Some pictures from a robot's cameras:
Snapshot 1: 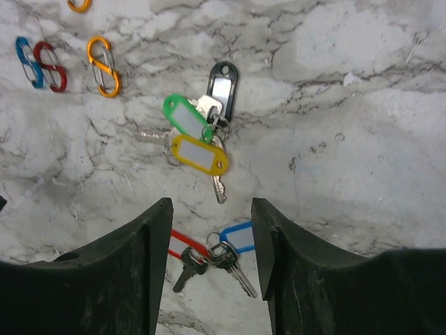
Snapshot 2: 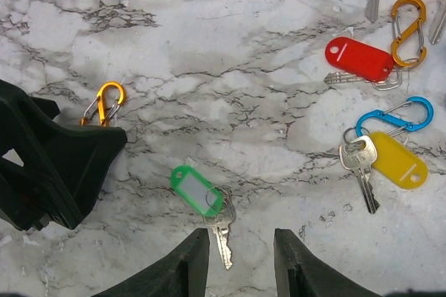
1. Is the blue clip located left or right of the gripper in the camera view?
right
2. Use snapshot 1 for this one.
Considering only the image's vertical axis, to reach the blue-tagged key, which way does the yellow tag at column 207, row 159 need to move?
down
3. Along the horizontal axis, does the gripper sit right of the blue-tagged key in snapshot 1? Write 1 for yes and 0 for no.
0
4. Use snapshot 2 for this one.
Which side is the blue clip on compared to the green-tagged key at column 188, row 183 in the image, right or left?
right
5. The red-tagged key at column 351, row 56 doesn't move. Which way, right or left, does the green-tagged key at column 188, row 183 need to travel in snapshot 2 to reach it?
right
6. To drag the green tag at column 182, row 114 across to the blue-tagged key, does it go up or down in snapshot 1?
down
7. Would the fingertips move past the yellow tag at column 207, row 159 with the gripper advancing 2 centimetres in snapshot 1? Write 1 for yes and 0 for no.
0
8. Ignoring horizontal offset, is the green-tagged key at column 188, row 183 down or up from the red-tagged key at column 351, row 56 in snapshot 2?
down
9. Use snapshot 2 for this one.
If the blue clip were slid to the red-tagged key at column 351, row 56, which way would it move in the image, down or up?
up
